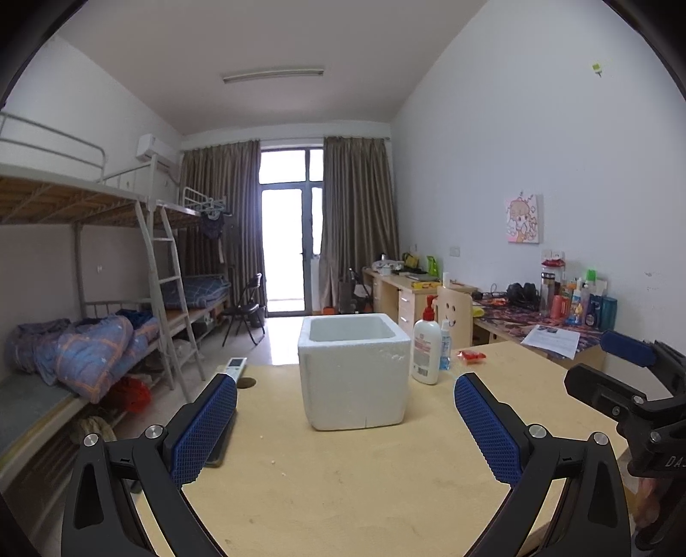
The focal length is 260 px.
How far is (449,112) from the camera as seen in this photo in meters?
1.888

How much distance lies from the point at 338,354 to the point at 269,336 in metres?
2.853

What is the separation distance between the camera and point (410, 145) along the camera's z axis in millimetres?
2924

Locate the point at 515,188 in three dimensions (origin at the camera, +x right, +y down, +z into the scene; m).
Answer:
(1.100, -0.713, 1.341)

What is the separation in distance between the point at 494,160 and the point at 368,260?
8.180 ft

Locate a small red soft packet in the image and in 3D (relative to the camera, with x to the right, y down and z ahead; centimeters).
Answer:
(470, 356), at (33.7, 15.5, 64.0)

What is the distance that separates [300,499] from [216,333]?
3.257 metres

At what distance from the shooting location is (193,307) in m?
2.643

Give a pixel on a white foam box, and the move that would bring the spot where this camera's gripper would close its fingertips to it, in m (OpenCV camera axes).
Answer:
[353, 368], offset (0.014, 0.071, 0.258)

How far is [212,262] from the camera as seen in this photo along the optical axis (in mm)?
3537

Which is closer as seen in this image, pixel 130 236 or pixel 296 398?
pixel 296 398

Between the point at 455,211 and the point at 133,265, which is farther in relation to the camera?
the point at 133,265

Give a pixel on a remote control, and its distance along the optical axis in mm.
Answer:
(233,366), 606 mm

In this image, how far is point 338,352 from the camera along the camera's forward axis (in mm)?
381

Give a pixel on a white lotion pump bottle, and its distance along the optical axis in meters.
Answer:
(426,346), 0.542 meters

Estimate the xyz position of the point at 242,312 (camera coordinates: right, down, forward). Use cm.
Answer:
(-113.5, 15.2, 278.5)

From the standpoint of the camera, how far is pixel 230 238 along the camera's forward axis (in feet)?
10.889

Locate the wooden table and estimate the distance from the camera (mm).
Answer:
(344, 479), 301 mm

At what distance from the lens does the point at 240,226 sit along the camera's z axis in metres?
3.489

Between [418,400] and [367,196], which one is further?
[367,196]

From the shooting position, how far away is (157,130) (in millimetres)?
2359

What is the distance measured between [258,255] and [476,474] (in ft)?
12.353
